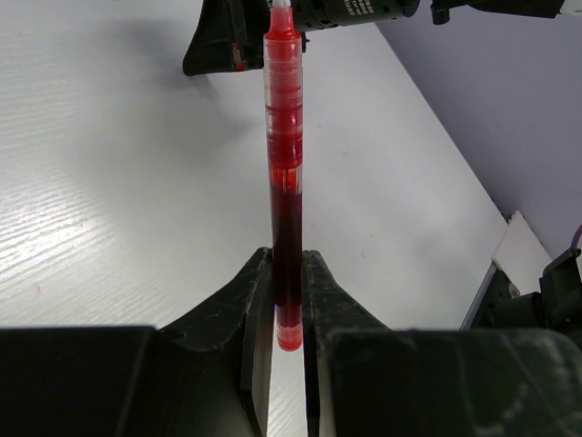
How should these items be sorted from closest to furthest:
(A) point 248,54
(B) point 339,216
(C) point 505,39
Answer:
(A) point 248,54, (B) point 339,216, (C) point 505,39

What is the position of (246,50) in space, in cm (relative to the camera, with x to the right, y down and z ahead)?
(-3.2, -12.1, 29.4)

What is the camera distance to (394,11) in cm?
24.4

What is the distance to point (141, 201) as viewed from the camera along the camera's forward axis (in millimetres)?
293

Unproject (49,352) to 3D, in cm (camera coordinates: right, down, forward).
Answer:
(-2.0, 1.1, 3.4)

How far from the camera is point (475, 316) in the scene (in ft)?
1.611

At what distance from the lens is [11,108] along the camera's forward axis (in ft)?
0.868

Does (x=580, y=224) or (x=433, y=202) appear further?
(x=580, y=224)

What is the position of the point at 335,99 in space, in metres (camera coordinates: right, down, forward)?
(0.055, -0.147, 0.505)

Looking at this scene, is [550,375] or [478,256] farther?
[478,256]

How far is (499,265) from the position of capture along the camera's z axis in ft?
1.923

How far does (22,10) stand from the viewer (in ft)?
0.974

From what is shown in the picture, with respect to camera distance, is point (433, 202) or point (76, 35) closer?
point (76, 35)

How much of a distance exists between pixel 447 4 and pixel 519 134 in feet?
1.766

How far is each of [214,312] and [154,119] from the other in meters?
0.274

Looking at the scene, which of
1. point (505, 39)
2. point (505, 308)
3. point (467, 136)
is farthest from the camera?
point (467, 136)

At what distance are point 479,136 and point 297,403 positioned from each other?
591 mm

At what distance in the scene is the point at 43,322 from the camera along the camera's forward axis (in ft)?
0.751

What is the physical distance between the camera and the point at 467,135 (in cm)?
71.8

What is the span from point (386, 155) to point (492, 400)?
51.6cm

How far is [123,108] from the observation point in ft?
1.031

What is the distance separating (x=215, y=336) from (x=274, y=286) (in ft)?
0.203

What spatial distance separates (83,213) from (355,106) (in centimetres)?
36.6
